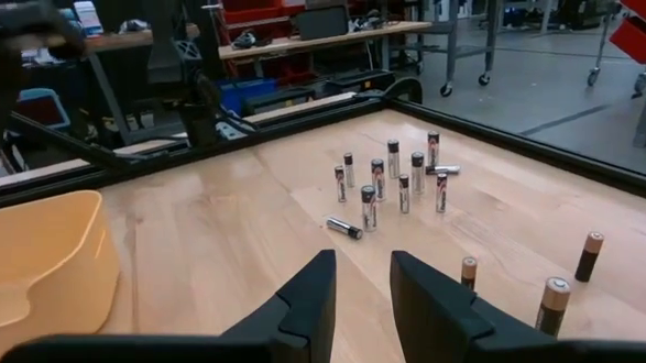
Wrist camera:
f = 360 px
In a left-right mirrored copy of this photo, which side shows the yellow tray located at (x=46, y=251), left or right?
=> Right
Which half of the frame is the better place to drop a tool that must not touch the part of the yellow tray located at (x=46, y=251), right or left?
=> Right
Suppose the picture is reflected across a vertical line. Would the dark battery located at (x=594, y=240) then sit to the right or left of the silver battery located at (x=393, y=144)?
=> Left
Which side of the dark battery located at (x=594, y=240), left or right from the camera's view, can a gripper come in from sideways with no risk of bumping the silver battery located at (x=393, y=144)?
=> Right
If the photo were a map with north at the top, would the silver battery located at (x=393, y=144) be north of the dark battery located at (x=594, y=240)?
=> Yes
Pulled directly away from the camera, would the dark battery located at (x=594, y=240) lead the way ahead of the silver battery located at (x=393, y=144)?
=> No
